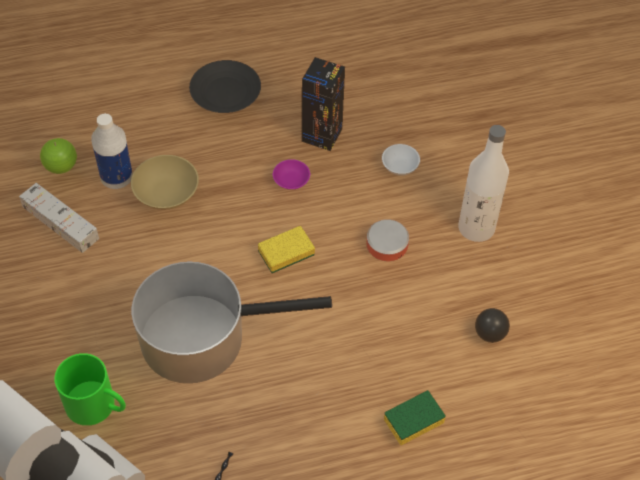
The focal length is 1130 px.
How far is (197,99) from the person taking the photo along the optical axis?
2.493 meters

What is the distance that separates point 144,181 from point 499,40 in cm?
89.8

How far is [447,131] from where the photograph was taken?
2.474 metres

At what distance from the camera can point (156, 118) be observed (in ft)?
8.149

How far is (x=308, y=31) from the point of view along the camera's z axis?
2644 millimetres

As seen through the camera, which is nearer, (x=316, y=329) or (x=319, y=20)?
(x=316, y=329)

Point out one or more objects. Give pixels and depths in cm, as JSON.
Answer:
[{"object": "can", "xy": [387, 240], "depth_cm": 226.1}]

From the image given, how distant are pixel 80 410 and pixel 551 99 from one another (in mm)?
1243

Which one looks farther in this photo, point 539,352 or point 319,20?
point 319,20

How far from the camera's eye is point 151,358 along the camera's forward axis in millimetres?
2077

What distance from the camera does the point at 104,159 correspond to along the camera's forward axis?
90.25 inches

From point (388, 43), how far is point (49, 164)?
0.828 metres

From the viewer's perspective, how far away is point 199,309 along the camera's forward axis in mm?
2199

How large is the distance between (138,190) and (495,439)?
884 millimetres

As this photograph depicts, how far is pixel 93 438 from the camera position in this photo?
188.1 centimetres

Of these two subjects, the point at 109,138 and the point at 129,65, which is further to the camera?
the point at 129,65

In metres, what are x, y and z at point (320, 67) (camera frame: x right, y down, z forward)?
(0.001, -0.352, 2.308)

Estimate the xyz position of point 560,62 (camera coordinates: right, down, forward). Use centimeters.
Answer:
(55.2, -40.8, 259.8)
